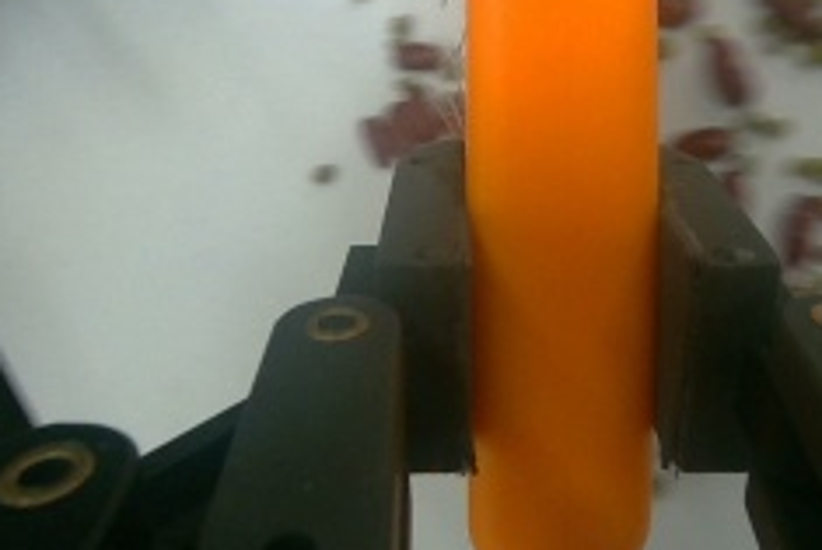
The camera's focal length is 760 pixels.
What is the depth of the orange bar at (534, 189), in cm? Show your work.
Real span ≈ 2.1 cm
Endpoints: (470, 189), (655, 189)
Apparent span = 655 - 470 = 185 px
Distance from the camera = focal length * real span / apparent span = 760 * 2.1 / 185 = 8.6 cm
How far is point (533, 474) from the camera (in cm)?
8.8
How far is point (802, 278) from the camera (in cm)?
16.1
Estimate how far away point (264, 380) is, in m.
0.065
